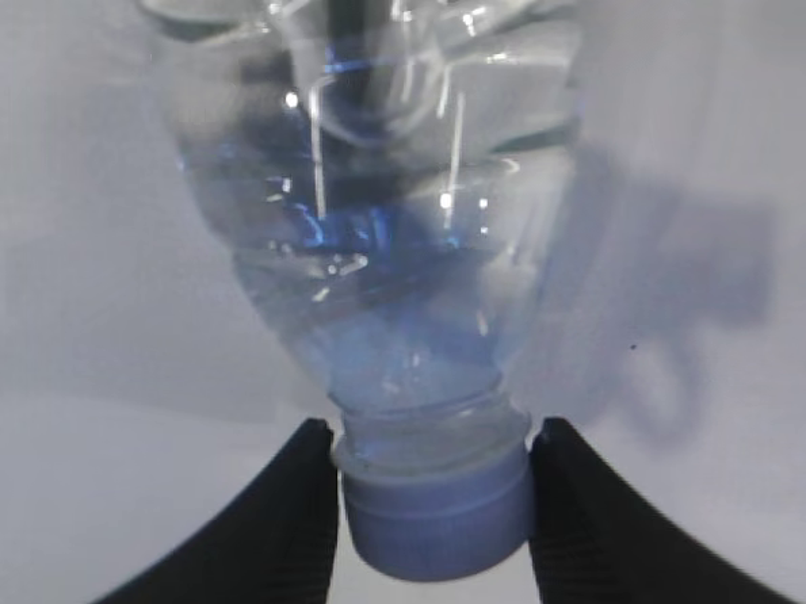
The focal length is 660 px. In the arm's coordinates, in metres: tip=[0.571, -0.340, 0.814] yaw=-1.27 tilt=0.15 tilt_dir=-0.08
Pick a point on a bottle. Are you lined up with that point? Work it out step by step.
Bottle: at (377, 165)
Spot straight below the gripper: (429, 439)
Error right in the image ≈ -0.008 m
Error up in the image ≈ 0.048 m
Image right, in the arm's axes = (cos(yaw), sin(yaw)) = (cos(-1.27), sin(-1.27)) = (0.296, -0.955)
Image up, in the arm's axes = (-sin(yaw), cos(yaw)) = (0.955, 0.296)
Move = error right * image right + error up * image up = -0.008 * (0.296, -0.955) + 0.048 * (0.955, 0.296) = (0.043, 0.022) m
Target = tip + move = (0.571, -0.340) + (0.043, 0.022) = (0.614, -0.318) m
Distance to move = sqrt(0.043^2 + 0.022^2) = 0.048 m
Lined up (within 0.02 m)? 0.048 >= 0.02, so no
